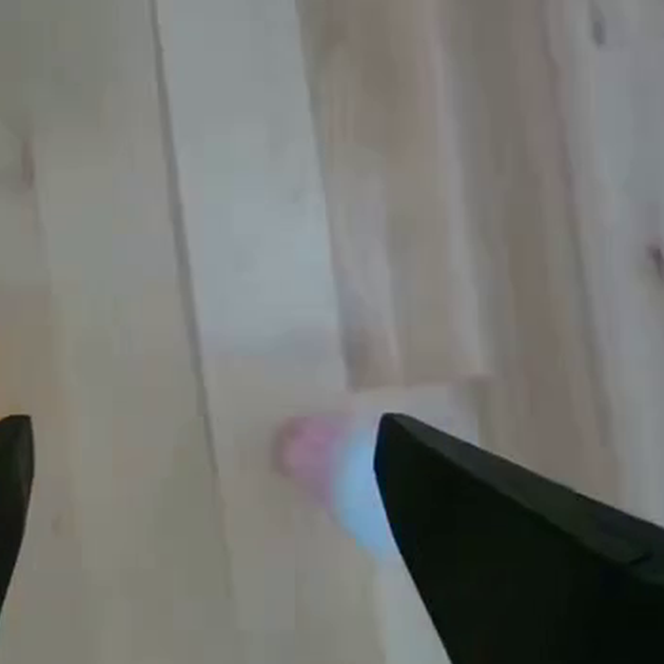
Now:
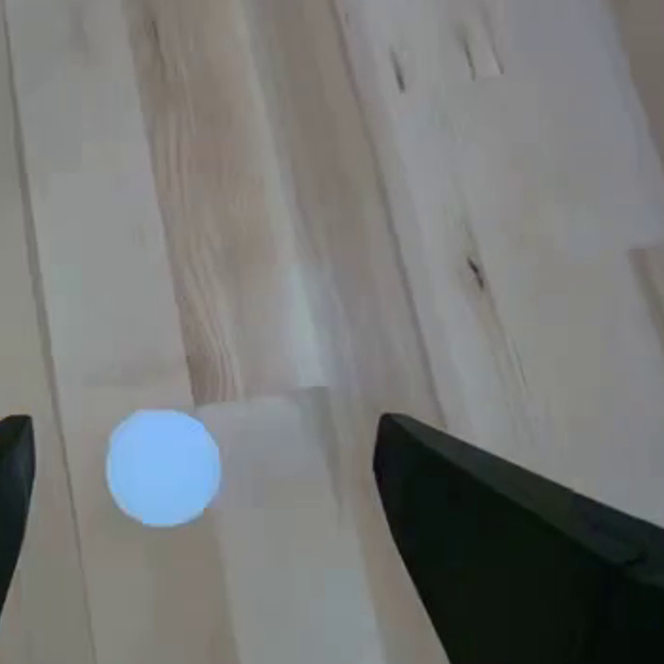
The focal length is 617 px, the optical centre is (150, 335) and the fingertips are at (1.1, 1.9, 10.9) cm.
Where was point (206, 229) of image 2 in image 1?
[370, 195]
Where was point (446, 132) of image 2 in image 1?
[642, 98]
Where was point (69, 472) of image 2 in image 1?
[214, 454]
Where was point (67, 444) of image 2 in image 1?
[213, 424]
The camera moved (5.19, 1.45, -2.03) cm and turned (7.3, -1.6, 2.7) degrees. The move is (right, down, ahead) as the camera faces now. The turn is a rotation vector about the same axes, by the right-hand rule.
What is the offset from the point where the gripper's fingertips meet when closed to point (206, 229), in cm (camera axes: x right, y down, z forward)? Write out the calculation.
Same point in image 1: (370, 195)
Lens distortion: small
Corrected for the turn = (370, 195) rotated by (-7.3, 1.6, -2.7) degrees = (380, 264)
Parallax in x = 380 - 206 = 174 px
Pixels from centre = 380 - 150 = 230 px
Depth = (focal length × move right - pixels from centre × move ahead) / parallax = (617 × 5.19 - 230 × (-2.03)) / 174 = (3202.23 - (-466.9)) / 174 = 3669.13 / 174 = 21.1 cm
Right of the camera = (x - centre x) × depth / focal length = (206 - 150) × 21.1 / 617 = 1.9 cm
Down from the camera = (y - centre y) × depth / focal length = (229 - 335) × 21.1 / 617 = -3.6 cm
From the fingertips = (right, down, depth) - fingertips = (1.9, -3.6, 21.1) - (1.1, 1.9, 10.9) = (0.8, -5.5, 10.2) cm
Would the fingertips close on that exact spot? no
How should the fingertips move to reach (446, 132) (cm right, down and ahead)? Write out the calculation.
Same point in image 1: (642, 98)
Lens distortion: small
Corrected for the turn = (642, 98) rotated by (-7.3, 1.6, -2.7) degrees = (639, 158)
Parallax in x = 639 - 446 = 193 px
Pixels from centre = 639 - 150 = 489 px
Depth = (focal length × move right - pixels from centre × move ahead) / parallax = (617 × 5.19 - 489 × (-2.03)) / 193 = (3202.23 - (-992.67)) / 193 = 4194.9 / 193 = 21.7 cm
Right of the camera = (x - centre x) × depth / focal length = (446 - 150) × 21.7 / 617 = 10.4 cm
Down from the camera = (y - centre y) × depth / focal length = (132 - 335) × 21.7 / 617 = -7.1 cm
From the fingertips = (right, down, depth) - fingertips = (10.4, -7.1, 21.7) - (1.1, 1.9, 10.9) = (9.3, -9.0, 10.8) cm
Would the fingertips close on that exact spot? no
